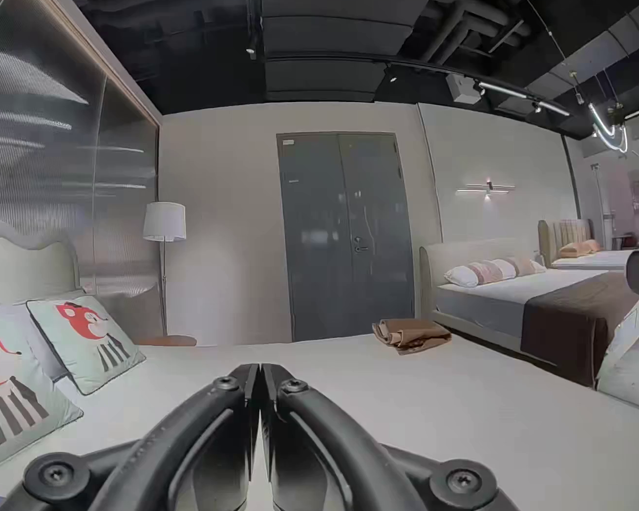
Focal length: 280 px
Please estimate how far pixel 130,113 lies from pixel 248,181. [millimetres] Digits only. 1444
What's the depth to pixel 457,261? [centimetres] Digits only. 301.1
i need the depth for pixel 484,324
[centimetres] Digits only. 210.4
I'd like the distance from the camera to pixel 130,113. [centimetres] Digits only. 198.5
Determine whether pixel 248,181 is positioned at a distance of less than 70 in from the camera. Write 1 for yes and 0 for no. 0
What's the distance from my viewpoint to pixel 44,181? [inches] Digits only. 37.3
